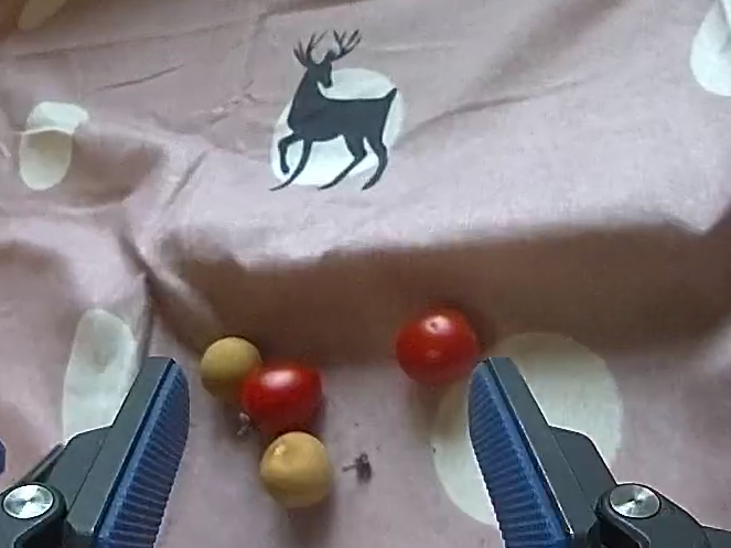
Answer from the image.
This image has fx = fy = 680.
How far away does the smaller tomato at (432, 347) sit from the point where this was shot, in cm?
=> about 23.0 cm
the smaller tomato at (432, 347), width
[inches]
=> about 1.1 in
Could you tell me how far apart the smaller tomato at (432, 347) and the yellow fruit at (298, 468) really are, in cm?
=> about 6.4 cm
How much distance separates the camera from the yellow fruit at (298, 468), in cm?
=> about 22.8 cm
